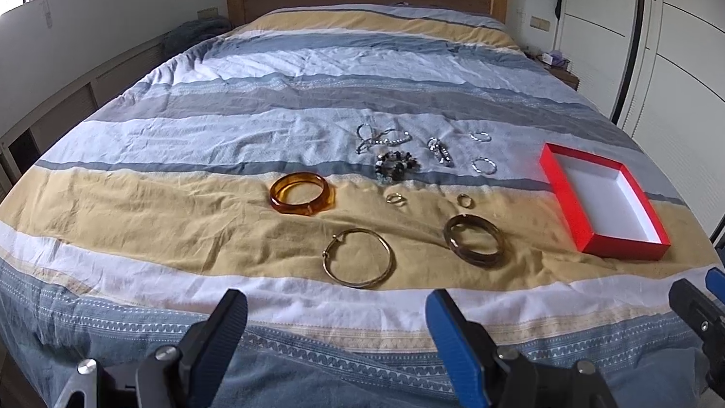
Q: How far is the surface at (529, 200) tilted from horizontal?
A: 0 degrees.
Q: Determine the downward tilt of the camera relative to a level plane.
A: 42 degrees.
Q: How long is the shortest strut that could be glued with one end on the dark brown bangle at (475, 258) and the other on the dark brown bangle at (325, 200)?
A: 13.7 cm.
